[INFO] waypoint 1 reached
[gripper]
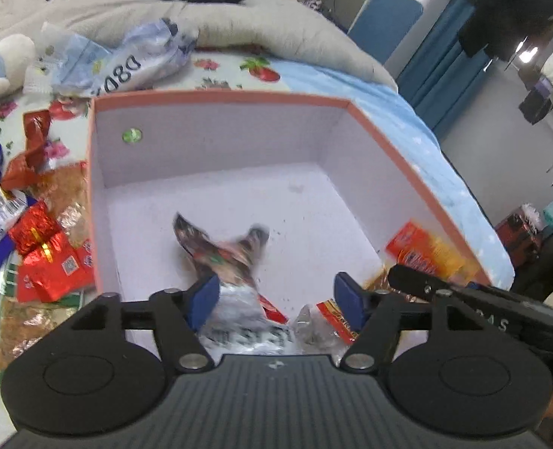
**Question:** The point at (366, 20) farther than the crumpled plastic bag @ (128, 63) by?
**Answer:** ~99.7 centimetres.

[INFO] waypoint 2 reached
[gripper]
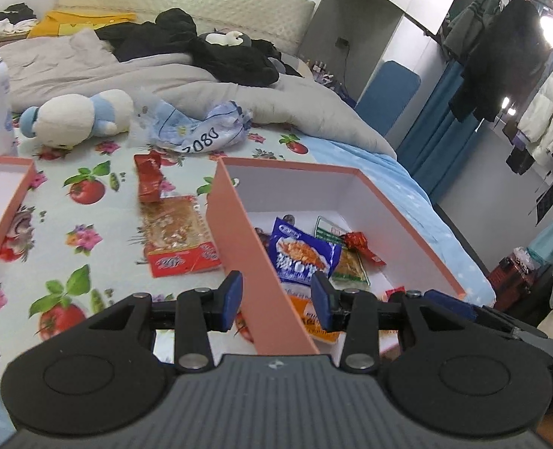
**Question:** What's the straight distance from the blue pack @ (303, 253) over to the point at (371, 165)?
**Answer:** ~63.3 centimetres.

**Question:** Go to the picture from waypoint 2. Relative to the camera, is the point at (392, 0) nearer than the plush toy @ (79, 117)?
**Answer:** No.

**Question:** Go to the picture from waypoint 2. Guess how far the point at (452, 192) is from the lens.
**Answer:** ~212.2 centimetres.

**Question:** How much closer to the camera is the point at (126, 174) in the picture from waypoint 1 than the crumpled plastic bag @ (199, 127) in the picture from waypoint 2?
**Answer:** 29.9 centimetres.

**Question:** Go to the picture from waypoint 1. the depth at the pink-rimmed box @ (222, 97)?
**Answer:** ~25.6 centimetres.

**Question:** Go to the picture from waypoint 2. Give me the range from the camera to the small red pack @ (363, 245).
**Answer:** ~54.6 centimetres.

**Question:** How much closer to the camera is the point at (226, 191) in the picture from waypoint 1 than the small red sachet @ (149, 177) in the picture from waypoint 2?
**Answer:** 12.9 centimetres.

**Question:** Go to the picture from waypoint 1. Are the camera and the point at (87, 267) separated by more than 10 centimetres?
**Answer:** Yes.

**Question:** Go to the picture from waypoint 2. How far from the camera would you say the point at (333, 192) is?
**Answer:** ~58.8 centimetres.

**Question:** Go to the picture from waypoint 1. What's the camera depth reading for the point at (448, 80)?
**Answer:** ~162.4 centimetres.

